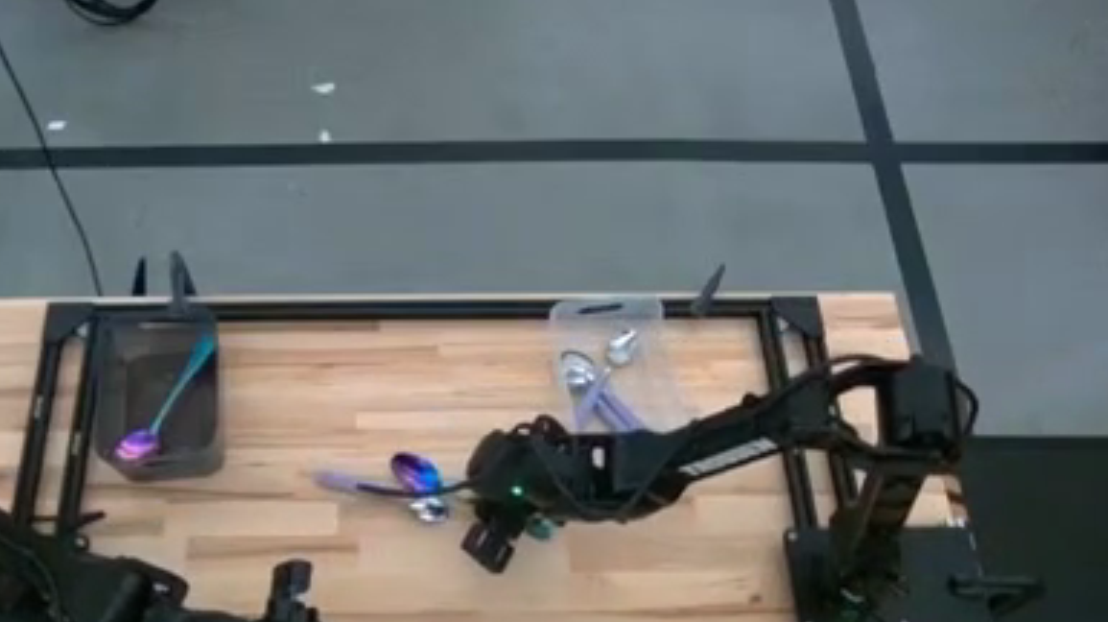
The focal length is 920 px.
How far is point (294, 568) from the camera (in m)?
0.865
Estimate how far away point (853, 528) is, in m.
0.896
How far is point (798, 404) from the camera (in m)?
0.717
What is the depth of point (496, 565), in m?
0.976
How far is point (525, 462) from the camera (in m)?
0.857
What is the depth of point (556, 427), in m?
1.021
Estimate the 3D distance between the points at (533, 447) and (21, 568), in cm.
44.9
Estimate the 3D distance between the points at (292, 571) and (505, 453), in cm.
23.1
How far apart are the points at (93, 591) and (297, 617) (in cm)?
17.1
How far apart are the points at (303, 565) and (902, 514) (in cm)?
54.8
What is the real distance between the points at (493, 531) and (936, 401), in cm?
44.1
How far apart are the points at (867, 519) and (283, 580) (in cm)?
54.6
